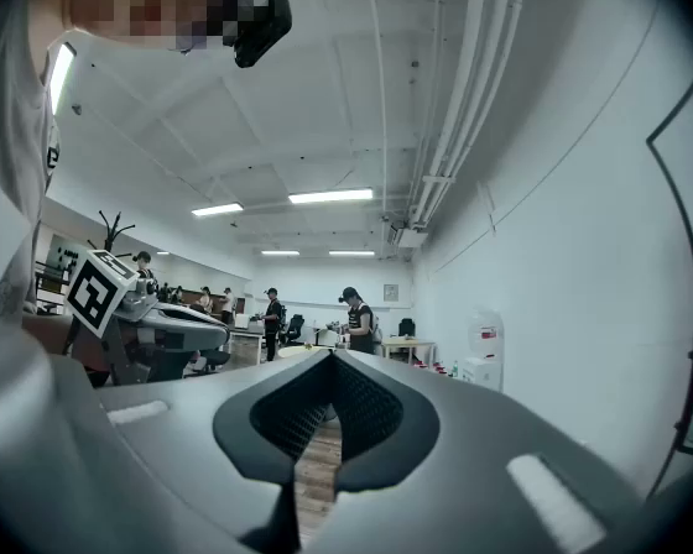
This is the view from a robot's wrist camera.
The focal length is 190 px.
Given point column 167, row 208 and point column 249, row 271, return the one farther from the camera. Answer in JSON.
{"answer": "point column 249, row 271"}
Given point column 501, row 191 and point column 322, row 146, return the one farther from the camera. Answer in JSON.
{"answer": "point column 322, row 146"}
Given point column 385, row 261 and point column 338, row 215, return the one farther from the camera. Answer in JSON.
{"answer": "point column 385, row 261"}
What's the range from the camera to point column 266, row 244, in m? Answer in JSON.
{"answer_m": 5.66}
What's the as-the-crow-flies distance from point column 322, row 146 to point column 501, row 191, in m? Answer in JSON.
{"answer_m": 2.33}
how far point column 338, row 215 from point column 167, row 208
Give it in m. Answer in JSON.
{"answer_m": 4.15}
I'd like to know the distance between point column 249, row 271 and point column 385, row 261. Give it in m. Answer in JSON.
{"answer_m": 4.70}
